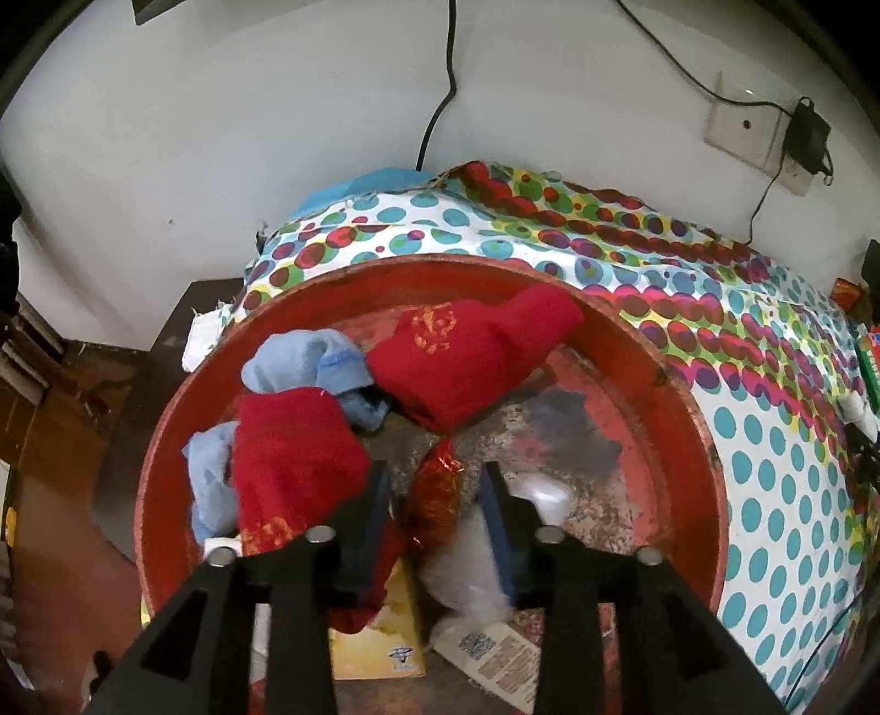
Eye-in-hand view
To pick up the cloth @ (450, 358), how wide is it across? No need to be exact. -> 5 cm
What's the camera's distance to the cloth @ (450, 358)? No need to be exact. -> 16 cm
